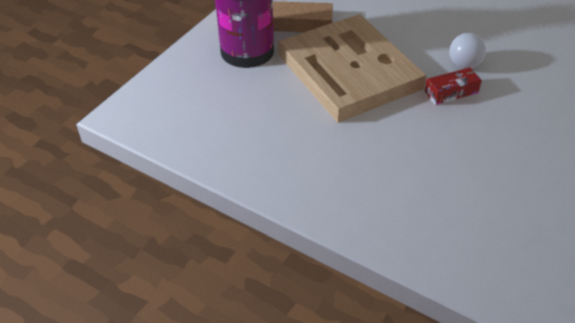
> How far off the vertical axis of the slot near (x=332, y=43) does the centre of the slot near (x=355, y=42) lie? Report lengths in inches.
1
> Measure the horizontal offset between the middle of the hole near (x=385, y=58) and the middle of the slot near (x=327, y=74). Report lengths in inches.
3
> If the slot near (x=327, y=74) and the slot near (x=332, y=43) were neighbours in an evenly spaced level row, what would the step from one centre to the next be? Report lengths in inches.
2
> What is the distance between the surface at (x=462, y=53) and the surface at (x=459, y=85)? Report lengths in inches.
2
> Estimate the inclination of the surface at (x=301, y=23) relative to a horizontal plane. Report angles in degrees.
89
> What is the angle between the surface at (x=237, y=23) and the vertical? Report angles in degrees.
0
